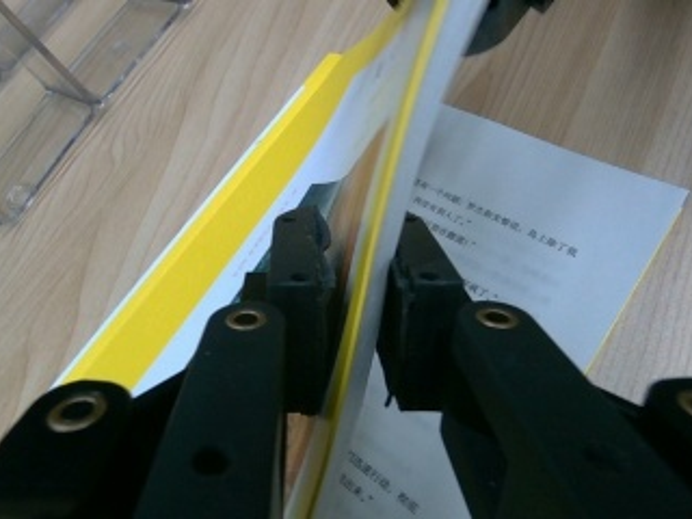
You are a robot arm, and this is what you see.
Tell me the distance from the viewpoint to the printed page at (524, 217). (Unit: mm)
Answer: About 171 millimeters from the camera.
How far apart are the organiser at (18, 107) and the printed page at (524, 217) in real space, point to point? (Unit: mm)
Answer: I'd say 286 millimeters.
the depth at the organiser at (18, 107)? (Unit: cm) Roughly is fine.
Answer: Its depth is about 26 centimeters.
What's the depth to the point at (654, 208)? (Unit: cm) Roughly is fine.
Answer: That's 16 centimeters.
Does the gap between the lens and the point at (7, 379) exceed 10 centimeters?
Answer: yes
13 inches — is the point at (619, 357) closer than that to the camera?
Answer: yes
